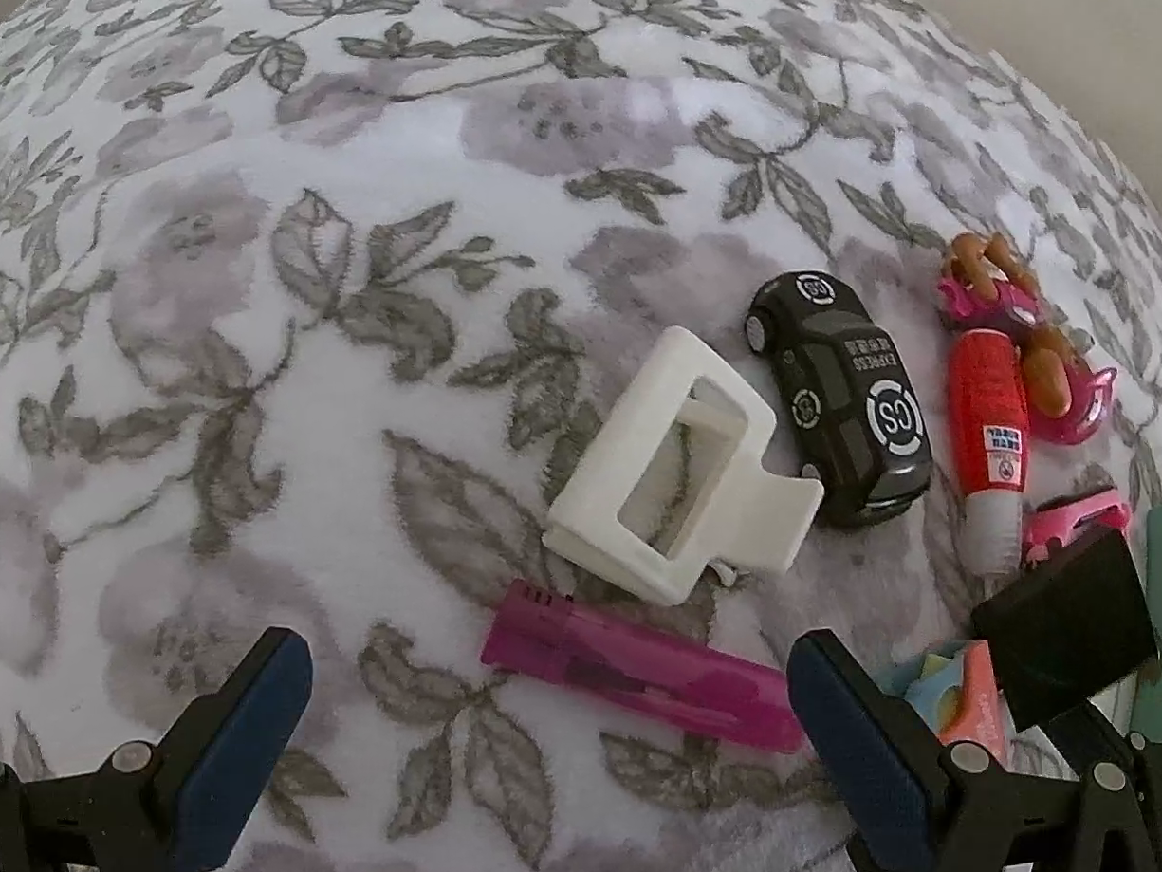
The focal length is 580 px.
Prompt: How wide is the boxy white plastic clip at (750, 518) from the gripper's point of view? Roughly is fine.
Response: 5 cm

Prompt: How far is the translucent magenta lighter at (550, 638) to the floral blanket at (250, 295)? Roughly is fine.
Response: 12 cm

